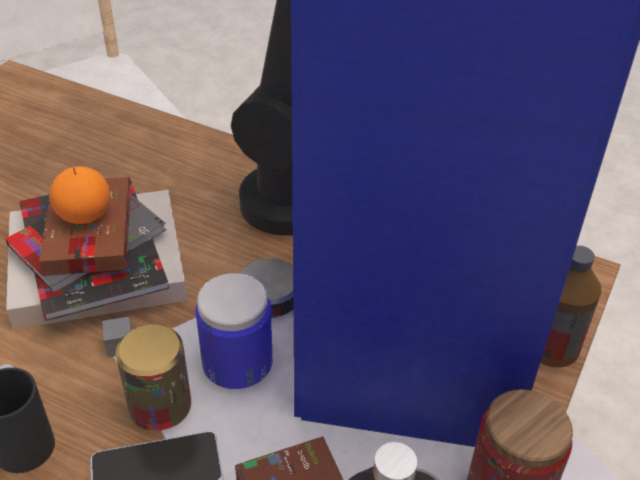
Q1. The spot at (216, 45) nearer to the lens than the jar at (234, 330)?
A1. No

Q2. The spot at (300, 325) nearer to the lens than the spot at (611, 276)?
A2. Yes

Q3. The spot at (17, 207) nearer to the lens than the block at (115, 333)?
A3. No

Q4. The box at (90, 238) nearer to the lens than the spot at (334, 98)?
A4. No

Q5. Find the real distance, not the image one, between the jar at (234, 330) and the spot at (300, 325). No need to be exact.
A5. 101mm

